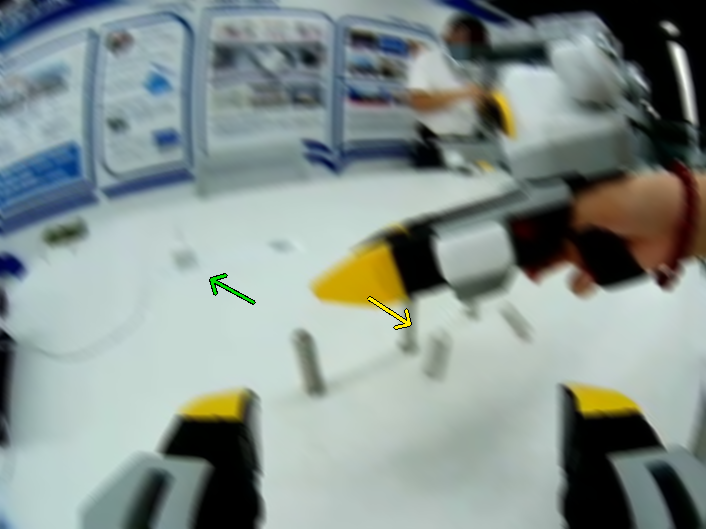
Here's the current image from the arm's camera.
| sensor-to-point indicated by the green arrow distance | 43.0 cm |
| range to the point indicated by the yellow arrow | 26.8 cm |
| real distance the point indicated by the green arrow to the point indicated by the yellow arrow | 30.6 cm |
